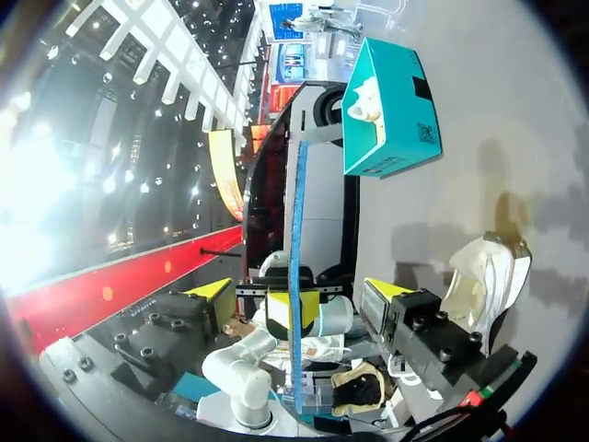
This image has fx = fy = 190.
How far off is the surface at (239, 183) from whoever took this picture? Report lengths in meters. No need to be exact. Leave out the unit.
6.6
How far off is the surface at (392, 64) from whoever took this picture? Report lengths in meters. No need to be exact. Leave out the unit.
0.3
How far off is the surface at (139, 220) from whoever took this picture? Report lengths in meters. No need to be exact. Leave out the unit.
4.4
